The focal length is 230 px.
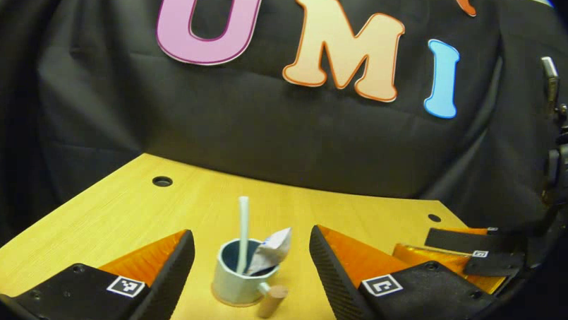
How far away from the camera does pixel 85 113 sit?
0.451 metres

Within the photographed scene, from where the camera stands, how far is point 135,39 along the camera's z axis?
1.399 feet

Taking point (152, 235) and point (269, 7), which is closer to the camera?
point (152, 235)

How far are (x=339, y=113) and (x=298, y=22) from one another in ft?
0.973

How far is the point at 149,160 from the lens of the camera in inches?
23.08

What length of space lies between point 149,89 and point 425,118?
83.5cm

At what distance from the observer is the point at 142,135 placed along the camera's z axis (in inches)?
22.60

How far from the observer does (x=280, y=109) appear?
1.895ft

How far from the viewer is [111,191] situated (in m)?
0.396

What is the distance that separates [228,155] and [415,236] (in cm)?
60.5

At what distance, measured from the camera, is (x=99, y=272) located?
0.063 metres

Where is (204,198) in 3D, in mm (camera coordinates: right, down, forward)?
(-185, 108, 505)

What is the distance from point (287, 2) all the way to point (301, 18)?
64 millimetres

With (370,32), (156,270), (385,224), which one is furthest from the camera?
(385,224)

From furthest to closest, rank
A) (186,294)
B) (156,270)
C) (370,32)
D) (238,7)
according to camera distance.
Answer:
(370,32) > (238,7) > (186,294) > (156,270)

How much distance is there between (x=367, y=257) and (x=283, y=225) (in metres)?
0.396

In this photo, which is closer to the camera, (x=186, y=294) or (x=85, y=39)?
(x=186, y=294)

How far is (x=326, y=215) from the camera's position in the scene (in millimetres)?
570

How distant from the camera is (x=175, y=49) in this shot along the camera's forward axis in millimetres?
463

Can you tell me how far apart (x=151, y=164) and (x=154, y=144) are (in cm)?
7.7

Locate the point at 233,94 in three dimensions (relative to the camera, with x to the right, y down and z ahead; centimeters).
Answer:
(-12.9, -19.1, 54.6)

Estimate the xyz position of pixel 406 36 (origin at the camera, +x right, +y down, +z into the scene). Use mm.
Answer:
(387, -395, 508)

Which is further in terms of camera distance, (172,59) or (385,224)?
(385,224)
